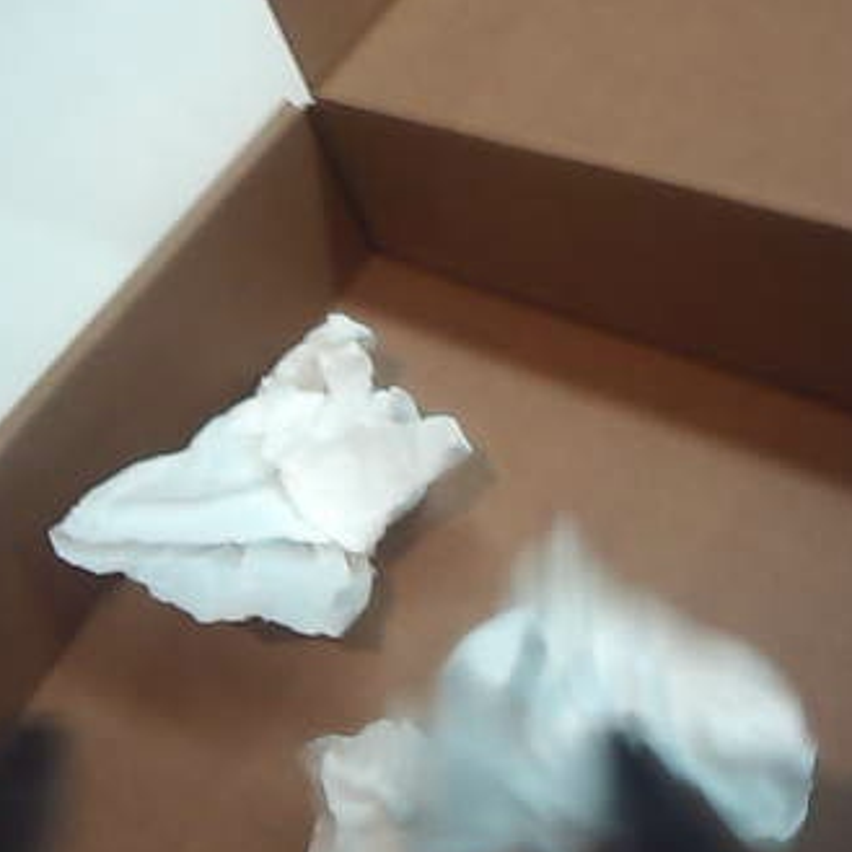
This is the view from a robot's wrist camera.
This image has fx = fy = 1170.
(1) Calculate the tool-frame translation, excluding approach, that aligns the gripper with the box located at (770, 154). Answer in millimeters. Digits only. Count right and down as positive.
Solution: +74, +20
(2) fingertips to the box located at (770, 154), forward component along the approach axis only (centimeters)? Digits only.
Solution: 16.4
